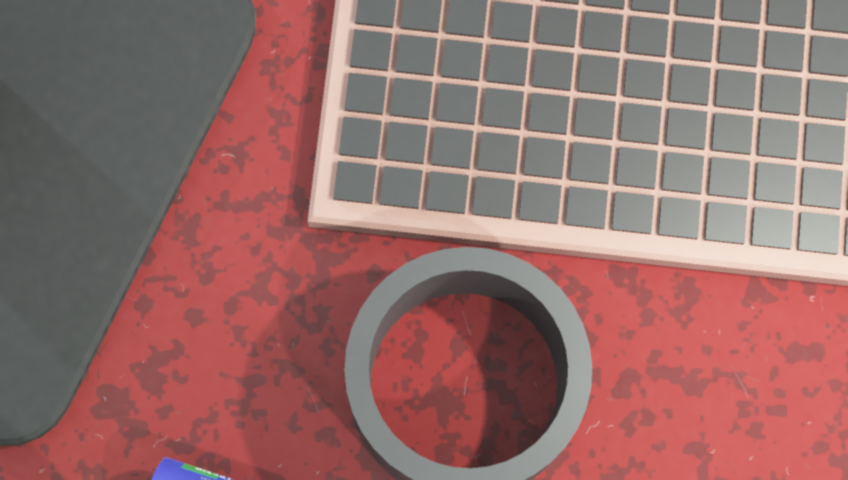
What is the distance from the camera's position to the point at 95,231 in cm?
71.3

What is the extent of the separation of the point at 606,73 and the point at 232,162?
160 mm

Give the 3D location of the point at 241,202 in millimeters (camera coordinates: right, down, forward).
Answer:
(-76, -16, 727)

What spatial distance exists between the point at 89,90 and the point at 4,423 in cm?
14.1

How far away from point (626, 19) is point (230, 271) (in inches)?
7.70

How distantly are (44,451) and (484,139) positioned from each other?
21.8 centimetres

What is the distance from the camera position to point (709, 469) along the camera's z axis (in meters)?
0.705

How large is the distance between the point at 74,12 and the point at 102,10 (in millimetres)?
12

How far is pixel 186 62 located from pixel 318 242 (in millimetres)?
94

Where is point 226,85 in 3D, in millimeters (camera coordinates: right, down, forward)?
(-82, -64, 729)

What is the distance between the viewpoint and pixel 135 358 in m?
0.712

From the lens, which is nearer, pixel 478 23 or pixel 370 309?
pixel 370 309

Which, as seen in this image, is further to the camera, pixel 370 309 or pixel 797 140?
pixel 797 140

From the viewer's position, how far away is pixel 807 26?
2.401ft

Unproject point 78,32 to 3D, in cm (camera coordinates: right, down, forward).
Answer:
(-14.5, -8.7, 73.1)

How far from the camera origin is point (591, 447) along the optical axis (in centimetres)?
70.6

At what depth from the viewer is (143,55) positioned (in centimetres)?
72.9

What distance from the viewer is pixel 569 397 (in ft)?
2.173

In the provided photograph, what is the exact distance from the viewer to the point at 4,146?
720 millimetres

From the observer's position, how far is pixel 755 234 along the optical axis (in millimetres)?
709
